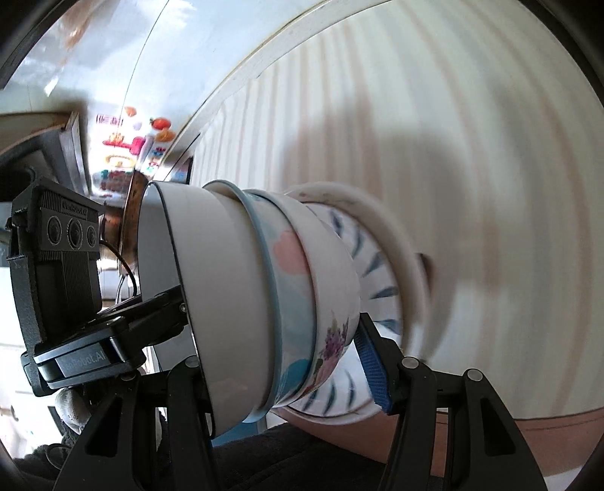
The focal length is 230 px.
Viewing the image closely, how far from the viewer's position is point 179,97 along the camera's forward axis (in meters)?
0.346

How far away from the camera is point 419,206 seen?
0.450ft

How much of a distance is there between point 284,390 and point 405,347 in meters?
0.101

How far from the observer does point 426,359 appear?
126 millimetres

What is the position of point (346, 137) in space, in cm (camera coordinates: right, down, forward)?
(4.0, -10.2, 18.1)

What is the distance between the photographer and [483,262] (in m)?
0.106

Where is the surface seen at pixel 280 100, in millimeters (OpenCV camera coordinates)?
(-25, -202, 254)

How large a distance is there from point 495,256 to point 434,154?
0.078m

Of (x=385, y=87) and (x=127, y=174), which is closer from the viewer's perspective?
(x=385, y=87)

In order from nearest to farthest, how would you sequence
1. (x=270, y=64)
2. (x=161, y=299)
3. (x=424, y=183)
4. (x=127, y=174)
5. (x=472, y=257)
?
1. (x=161, y=299)
2. (x=472, y=257)
3. (x=424, y=183)
4. (x=270, y=64)
5. (x=127, y=174)

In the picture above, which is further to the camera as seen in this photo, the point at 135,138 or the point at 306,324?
the point at 135,138

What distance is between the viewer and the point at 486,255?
10.5cm

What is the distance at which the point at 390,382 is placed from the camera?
0.216 feet

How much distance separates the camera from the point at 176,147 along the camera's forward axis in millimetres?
525

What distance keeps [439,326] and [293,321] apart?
109mm

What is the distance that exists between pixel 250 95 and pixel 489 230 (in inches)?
15.05

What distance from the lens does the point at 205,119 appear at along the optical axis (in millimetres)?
419
